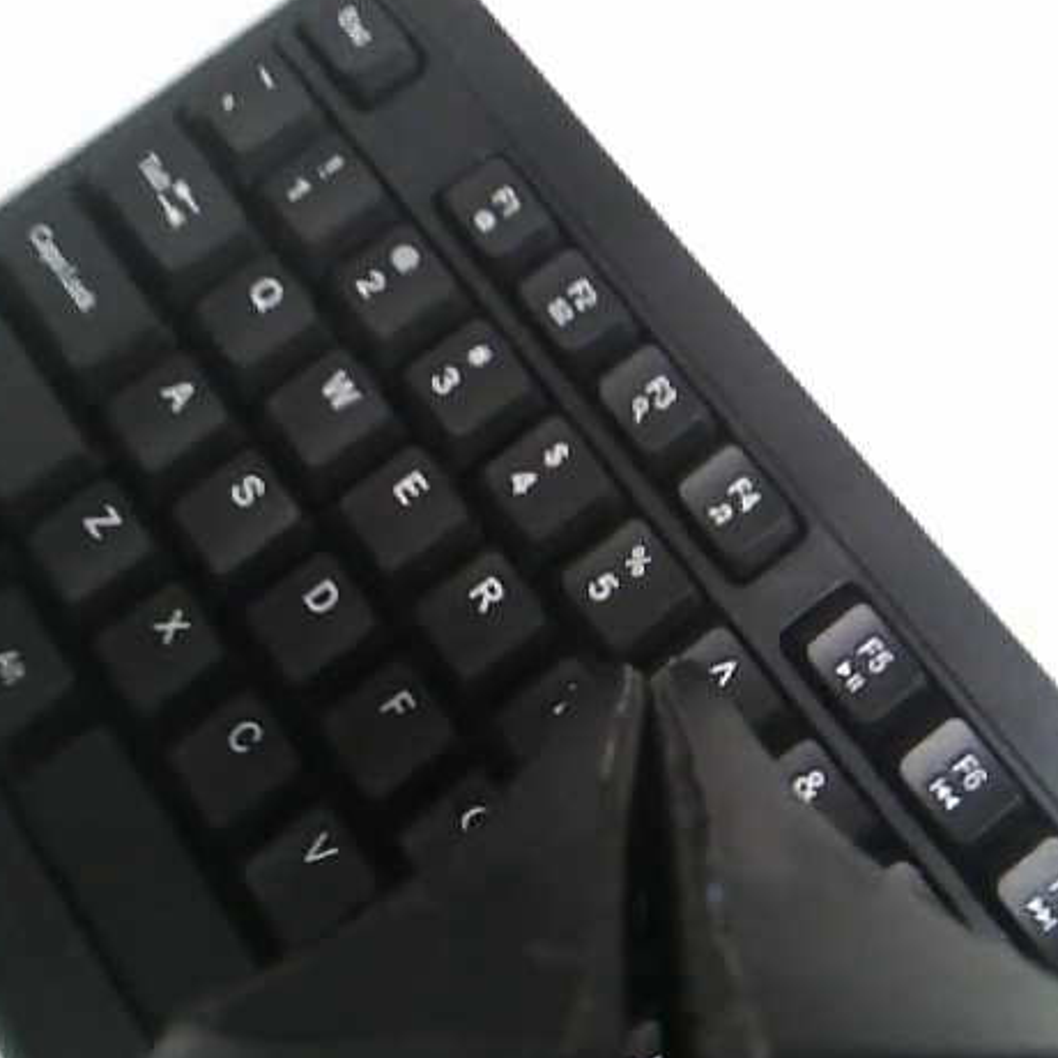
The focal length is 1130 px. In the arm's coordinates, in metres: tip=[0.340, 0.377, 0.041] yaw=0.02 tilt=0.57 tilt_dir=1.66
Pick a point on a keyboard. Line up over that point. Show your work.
Keyboard: at (327, 419)
Where the gripper would land: (648, 788)
Error right in the image ≈ -0.048 m
Error up in the image ≈ 0.052 m
Image right, in the arm's axes = (cos(yaw), sin(yaw)) = (cos(0.02), sin(0.02)) = (1.000, 0.020)
Image up, in the arm's axes = (-sin(yaw), cos(yaw)) = (-0.020, 1.000)
Move = error right * image right + error up * image up = -0.048 * (1.000, 0.020) + 0.052 * (-0.020, 1.000) = (-0.049, 0.051) m
Target = tip + move = (0.340, 0.377) + (-0.049, 0.051) = (0.291, 0.428) m
Distance to move = sqrt((-0.049)^2 + 0.051^2) = 0.071 m
Lined up before the move (within 0.02 m)? 0.071 >= 0.02, so no
